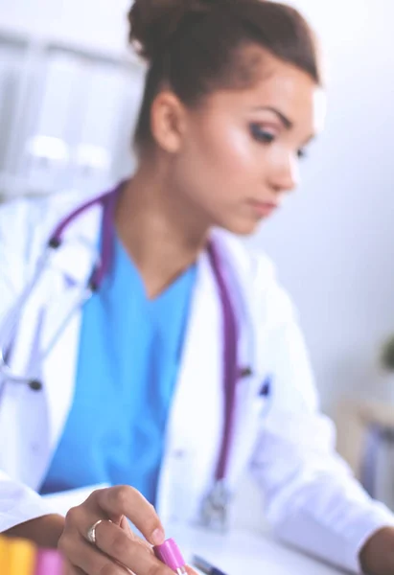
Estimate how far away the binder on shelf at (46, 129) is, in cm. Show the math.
Edges: (57, 52), (45, 192)
Actual size ≈ 27.6 cm
Apparent size = √((57 − 45)² + (192 − 52)²) = 141 px
Focal length ≈ 730 px
Distance = focal length × actual size ÷ apparent size = 730 × 27.6 ÷ 141 = 142.9 cm
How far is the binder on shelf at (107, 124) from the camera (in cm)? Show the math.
Edges: (110, 65), (99, 186)
Actual size ≈ 24.1 cm
Apparent size = √((110 − 99)² + (186 − 65)²) = 121 px
Distance = focal length × actual size ÷ apparent size = 730 × 24.1 ÷ 121 = 145.4 cm
